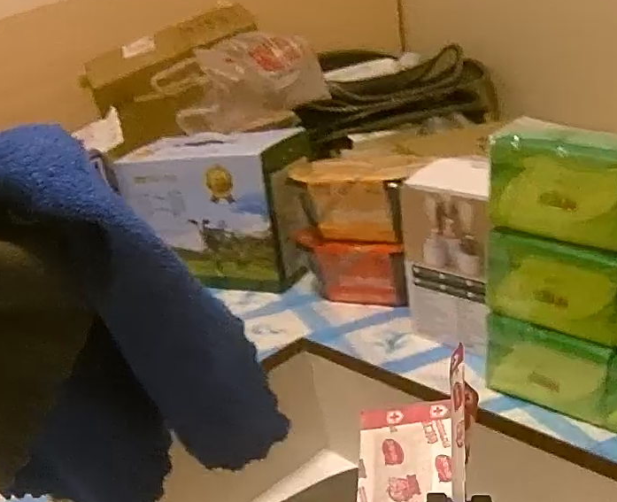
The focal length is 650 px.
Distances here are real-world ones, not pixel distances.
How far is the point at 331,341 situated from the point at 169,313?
51.5 cm

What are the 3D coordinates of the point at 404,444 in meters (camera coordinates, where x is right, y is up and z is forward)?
(0.024, -0.049, 0.161)

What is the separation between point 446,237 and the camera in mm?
658

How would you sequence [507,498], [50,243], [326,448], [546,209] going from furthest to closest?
[326,448] > [546,209] > [507,498] > [50,243]

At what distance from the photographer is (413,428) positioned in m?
0.163

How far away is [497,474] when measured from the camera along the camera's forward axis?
40.8 centimetres

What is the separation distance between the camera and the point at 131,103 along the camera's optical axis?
1433mm

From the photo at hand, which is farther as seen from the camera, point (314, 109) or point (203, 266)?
point (314, 109)

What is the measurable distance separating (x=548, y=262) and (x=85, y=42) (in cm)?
139.4

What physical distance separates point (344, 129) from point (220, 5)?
519 mm

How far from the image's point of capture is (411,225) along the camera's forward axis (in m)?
0.692

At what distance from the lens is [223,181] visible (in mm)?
888

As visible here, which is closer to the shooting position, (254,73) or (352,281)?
(352,281)

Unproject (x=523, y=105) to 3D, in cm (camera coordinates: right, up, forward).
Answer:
(47.0, 33.8, 142.3)

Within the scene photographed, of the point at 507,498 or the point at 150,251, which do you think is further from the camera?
the point at 507,498

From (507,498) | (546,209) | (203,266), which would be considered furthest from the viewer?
(203,266)

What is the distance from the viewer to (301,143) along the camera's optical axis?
0.926m

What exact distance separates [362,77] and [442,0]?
0.359 metres

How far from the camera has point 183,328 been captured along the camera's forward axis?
26.5 cm

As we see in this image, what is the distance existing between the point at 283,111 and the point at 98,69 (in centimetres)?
48.9

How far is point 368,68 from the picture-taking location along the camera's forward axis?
1542 millimetres

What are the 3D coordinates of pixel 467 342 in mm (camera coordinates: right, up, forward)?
(168, -96, 683)

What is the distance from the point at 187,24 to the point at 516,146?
120.6 centimetres
